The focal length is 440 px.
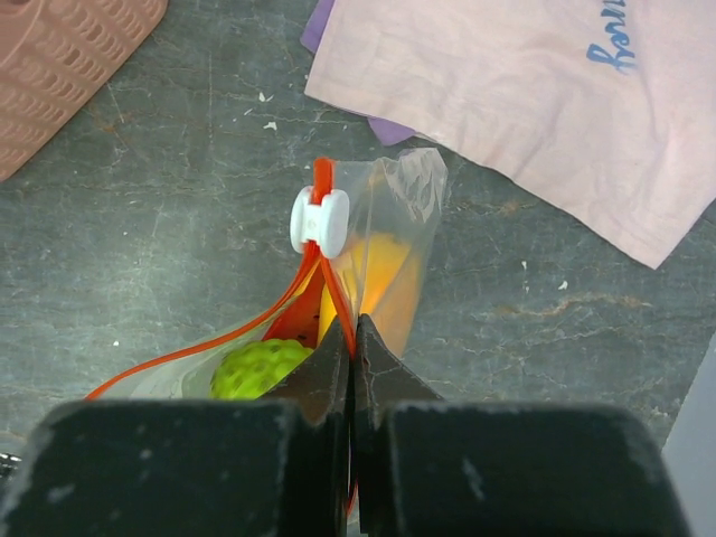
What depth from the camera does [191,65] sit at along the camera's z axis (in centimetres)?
36.2

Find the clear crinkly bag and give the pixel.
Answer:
[414, 180]

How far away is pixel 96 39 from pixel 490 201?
33.5cm

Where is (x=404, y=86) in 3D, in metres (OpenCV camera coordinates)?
(0.040, -0.158, 0.375)

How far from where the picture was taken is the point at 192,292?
382mm

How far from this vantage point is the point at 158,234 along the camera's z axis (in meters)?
0.373

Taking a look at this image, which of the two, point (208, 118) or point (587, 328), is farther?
point (587, 328)

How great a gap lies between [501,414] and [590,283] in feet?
1.490

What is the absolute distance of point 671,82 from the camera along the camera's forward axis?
0.395 metres

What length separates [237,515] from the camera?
2.9 cm

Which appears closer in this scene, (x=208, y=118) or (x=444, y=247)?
(x=208, y=118)

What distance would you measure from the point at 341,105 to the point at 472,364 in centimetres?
26.9

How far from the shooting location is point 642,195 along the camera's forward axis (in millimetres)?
415

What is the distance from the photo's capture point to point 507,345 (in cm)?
42.7

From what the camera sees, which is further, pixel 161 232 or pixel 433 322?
pixel 433 322

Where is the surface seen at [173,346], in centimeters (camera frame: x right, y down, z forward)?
(-16.3, 6.8, 38.5)

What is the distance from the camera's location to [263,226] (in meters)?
0.384

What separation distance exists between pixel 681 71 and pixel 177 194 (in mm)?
465
